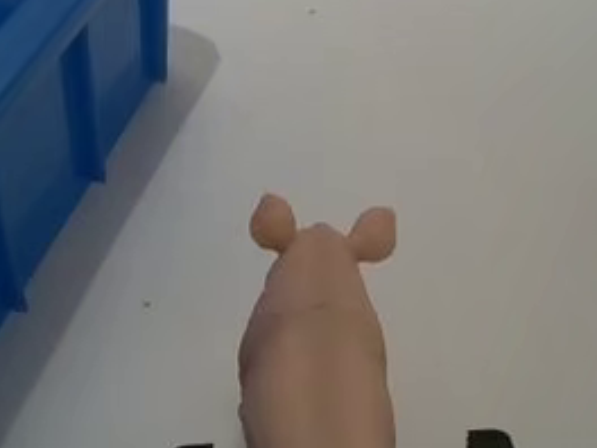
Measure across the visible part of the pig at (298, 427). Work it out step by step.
Physical span ≈ 2.8 cm
Edge pixels: (242, 426), (394, 431)
Span in the image = √((394 - 242)² + (431 - 426)²) = 152 px
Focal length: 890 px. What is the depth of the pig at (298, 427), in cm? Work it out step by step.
Distance from the camera = focal length · physical span / span in the image = 890 · 2.8 / 152 = 16.4 cm
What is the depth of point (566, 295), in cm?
24.6
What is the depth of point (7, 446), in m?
0.193
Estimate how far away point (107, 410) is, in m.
0.203
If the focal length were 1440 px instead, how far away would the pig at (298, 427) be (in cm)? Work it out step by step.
Distance from the camera = focal length · physical span / span in the image = 1440 · 2.8 / 152 = 26.5 cm
